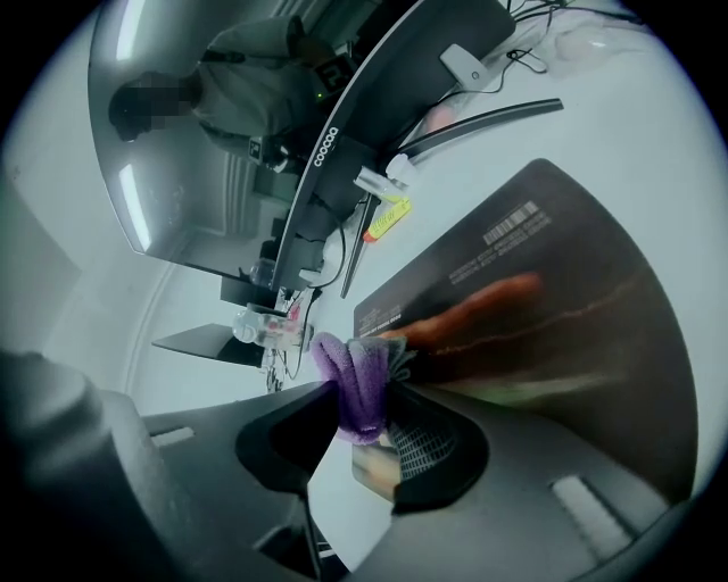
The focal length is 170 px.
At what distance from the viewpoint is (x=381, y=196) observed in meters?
0.20

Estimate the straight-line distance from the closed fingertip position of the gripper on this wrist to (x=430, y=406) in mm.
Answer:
56

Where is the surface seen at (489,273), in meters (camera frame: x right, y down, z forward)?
(0.075, -0.012, 0.089)

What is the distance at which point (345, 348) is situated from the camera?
10.5 cm

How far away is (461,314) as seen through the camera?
0.324 feet

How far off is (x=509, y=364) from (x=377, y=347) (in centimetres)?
7.4

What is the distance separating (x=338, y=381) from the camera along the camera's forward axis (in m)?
0.10

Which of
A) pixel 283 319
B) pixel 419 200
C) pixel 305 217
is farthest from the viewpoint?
pixel 283 319

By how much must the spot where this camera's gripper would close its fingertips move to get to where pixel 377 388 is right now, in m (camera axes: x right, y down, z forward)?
(0.015, 0.004, -0.010)

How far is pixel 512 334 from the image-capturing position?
0.227 ft

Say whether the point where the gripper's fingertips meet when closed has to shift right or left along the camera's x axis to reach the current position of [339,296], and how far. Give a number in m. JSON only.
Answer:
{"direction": "left", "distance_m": 0.037}

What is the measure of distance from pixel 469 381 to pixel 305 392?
0.288 feet

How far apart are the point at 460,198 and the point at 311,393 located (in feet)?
0.57

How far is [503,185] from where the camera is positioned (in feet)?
0.28

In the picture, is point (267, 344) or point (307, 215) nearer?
point (307, 215)

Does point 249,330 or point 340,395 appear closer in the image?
point 340,395

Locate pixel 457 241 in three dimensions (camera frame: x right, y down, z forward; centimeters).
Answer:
(6.9, -3.9, 11.5)

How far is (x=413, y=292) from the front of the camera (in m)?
0.14

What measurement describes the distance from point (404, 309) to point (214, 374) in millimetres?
3267

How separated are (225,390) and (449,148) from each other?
338.0 cm

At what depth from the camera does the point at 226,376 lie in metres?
2.10

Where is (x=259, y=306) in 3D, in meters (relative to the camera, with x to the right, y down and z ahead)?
(-0.570, 0.066, 0.862)

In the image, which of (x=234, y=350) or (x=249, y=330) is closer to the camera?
(x=249, y=330)

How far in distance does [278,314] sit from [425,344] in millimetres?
931

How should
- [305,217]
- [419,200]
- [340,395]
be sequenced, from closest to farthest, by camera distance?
[340,395] → [419,200] → [305,217]

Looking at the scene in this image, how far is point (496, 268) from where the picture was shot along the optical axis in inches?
3.35

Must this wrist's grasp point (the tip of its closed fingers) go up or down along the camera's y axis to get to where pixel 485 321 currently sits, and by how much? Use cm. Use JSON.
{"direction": "up", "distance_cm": 3.8}
